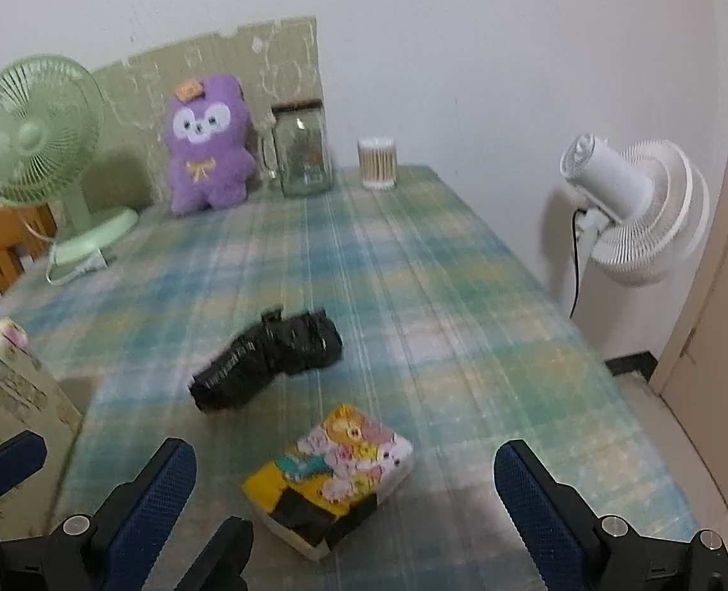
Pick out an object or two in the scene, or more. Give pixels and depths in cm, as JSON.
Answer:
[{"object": "tissue pack", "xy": [331, 478], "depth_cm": 16.7}]

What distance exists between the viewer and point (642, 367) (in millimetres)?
1122

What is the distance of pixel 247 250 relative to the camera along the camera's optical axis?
1.390 ft

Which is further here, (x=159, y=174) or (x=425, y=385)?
(x=159, y=174)

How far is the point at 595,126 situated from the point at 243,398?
0.815m

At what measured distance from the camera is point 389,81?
582 millimetres

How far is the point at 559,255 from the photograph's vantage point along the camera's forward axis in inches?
32.20

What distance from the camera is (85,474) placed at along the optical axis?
0.187m

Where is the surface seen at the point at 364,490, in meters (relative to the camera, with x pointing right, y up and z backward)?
(0.001, -0.088, -0.161)

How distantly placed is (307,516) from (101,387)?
0.213 metres

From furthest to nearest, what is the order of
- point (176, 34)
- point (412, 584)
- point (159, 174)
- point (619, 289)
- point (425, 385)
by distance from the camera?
point (619, 289) > point (159, 174) > point (176, 34) > point (425, 385) > point (412, 584)

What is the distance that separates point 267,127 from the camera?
596 millimetres

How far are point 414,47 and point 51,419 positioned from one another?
68.1 cm

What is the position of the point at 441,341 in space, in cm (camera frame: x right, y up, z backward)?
(5.6, -3.3, -27.7)

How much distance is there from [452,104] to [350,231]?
14.14 inches

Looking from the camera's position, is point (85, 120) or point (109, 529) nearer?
point (109, 529)

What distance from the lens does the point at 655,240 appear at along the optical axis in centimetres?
48.9

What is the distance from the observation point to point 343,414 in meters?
0.200
